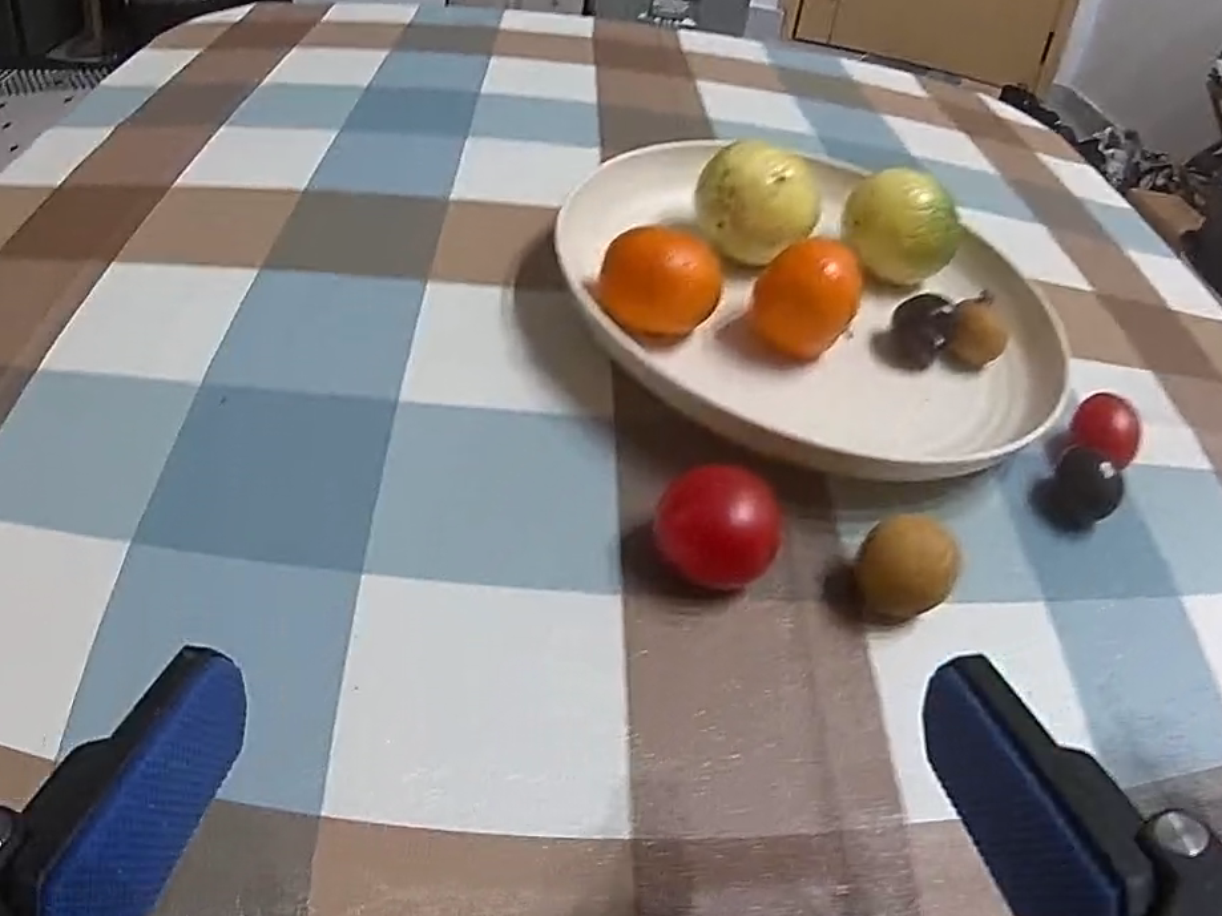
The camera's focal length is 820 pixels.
(1) Sweeping your eyes right to left across the picture, which one do you see second, the small yellow fruit near [906, 560] or the red tomato near [721, 524]?
Solution: The red tomato.
(2) If a person described the red tomato near [721, 524] as being to the left of the small yellow fruit near [906, 560] here, did they make an error?
Solution: No.
